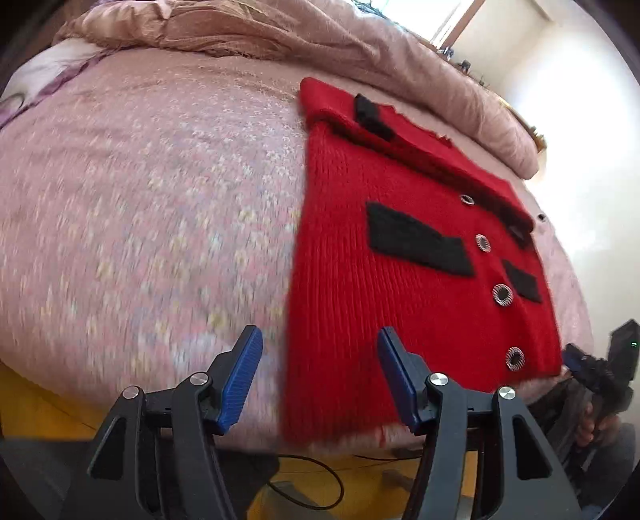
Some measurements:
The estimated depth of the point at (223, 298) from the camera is 0.114 metres.
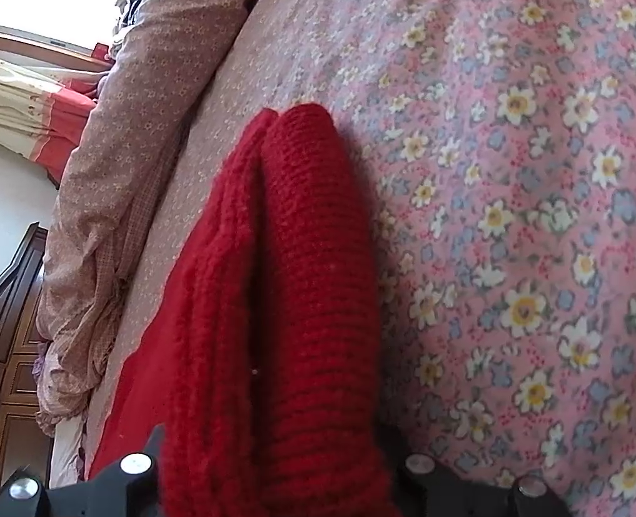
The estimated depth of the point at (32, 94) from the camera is 1.790 metres.
